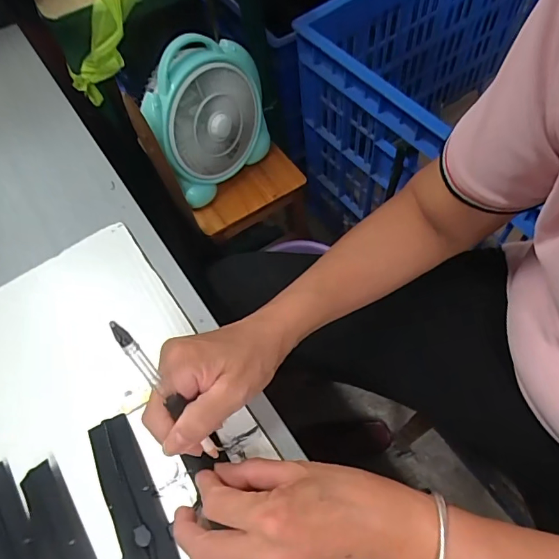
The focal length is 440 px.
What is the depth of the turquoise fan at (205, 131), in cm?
76.0
